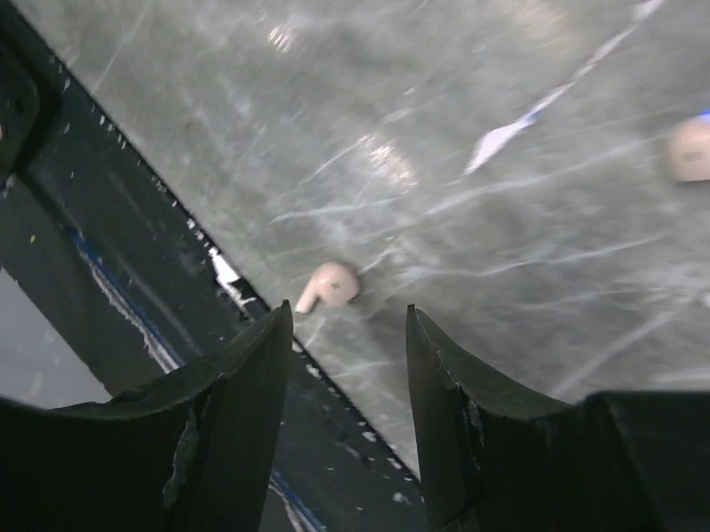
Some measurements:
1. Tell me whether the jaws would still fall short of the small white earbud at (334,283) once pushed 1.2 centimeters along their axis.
Yes.
